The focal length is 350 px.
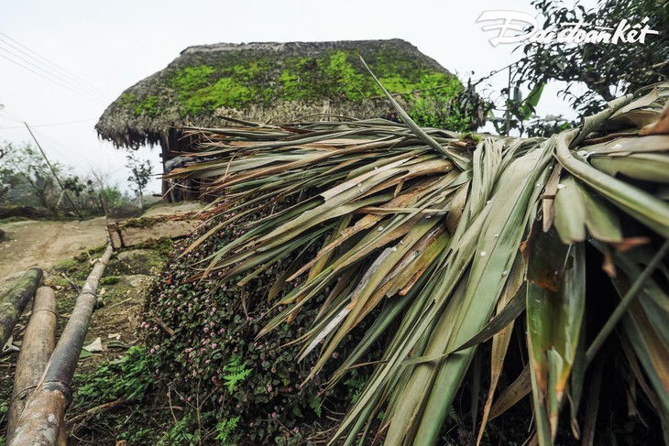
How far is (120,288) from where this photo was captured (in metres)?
4.41

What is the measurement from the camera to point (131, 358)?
2.59m

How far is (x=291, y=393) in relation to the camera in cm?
153

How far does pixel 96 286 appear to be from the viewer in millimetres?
3035

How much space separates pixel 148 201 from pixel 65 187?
6082 mm

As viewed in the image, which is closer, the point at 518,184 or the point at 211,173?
the point at 518,184

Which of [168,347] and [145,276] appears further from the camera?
[145,276]

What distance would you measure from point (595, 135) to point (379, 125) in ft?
3.18

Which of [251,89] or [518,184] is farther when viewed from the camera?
[251,89]

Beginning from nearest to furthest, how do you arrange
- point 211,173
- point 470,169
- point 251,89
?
point 470,169 < point 211,173 < point 251,89

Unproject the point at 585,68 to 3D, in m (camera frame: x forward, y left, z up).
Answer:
(2.81, -2.01, 1.24)

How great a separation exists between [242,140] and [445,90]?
436 centimetres

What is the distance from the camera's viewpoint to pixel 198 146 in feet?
6.76

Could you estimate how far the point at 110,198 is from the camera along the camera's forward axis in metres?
15.8

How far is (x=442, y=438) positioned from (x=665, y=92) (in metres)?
1.53

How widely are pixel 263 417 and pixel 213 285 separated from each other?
72 cm

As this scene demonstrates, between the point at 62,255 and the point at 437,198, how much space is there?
8.25 meters

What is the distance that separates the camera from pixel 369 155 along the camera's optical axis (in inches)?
60.4

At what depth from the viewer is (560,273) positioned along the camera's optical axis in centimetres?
63

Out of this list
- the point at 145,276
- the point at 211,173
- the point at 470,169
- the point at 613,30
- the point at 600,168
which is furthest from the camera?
the point at 145,276

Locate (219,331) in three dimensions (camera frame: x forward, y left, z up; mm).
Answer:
(1762, 579, -549)

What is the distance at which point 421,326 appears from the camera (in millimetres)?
904

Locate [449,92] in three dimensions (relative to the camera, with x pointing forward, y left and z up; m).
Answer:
(4.68, -1.54, 1.75)
